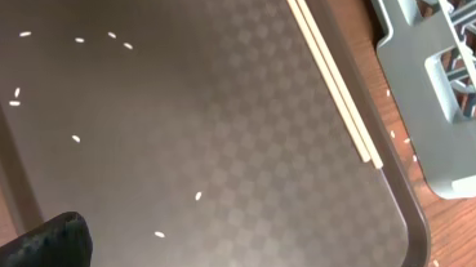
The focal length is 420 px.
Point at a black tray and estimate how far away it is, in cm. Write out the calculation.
Pixel: (199, 111)
Endpoints: (1, 183), (351, 57)
Span in pixels = √((351 - 1)² + (183 - 57)²) = 372 px
Actual span ≈ 30.4 cm
Depth = focal length · actual span / span in pixels = 420 · 30.4 / 372 = 34.3 cm
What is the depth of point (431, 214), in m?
0.408
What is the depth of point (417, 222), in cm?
39.1
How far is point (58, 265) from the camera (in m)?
0.082
